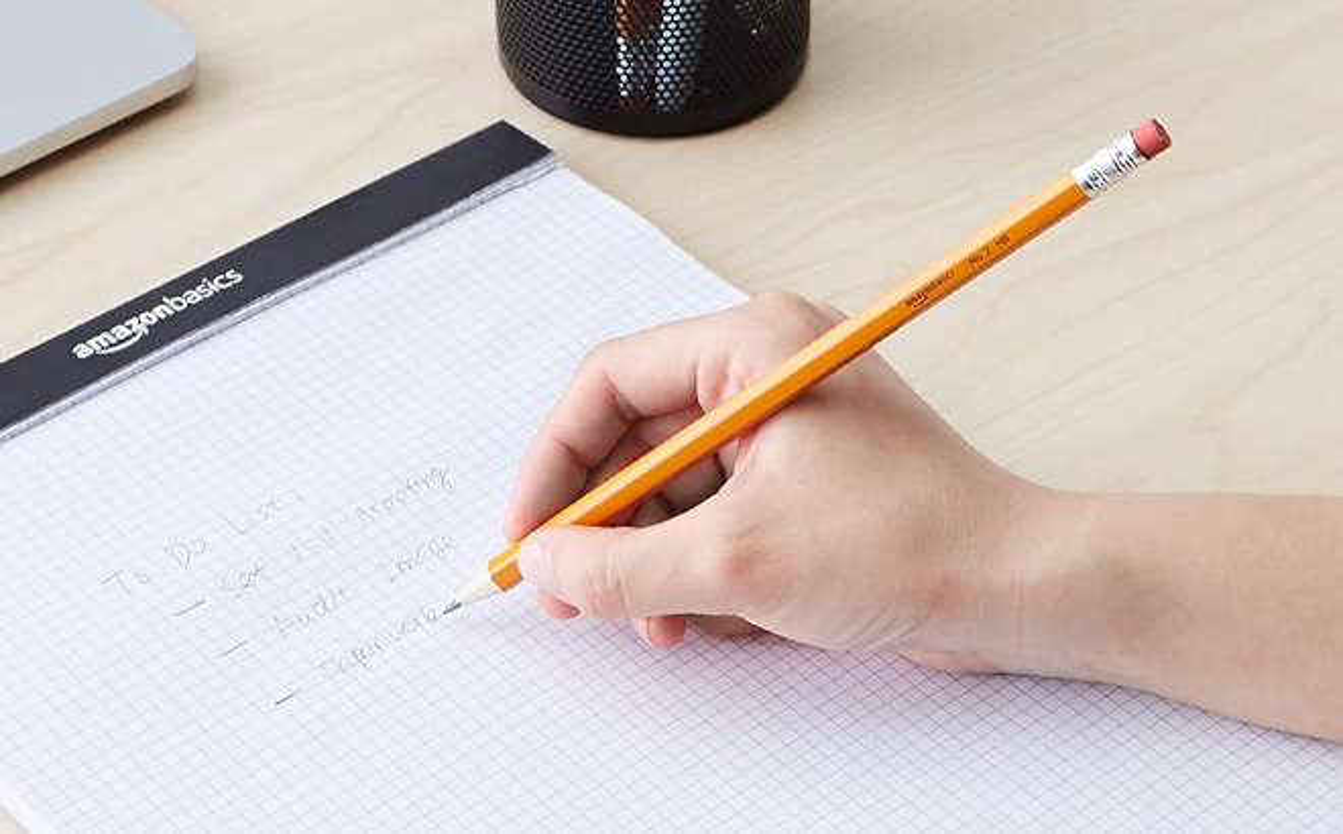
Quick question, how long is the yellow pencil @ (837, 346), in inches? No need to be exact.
7 in

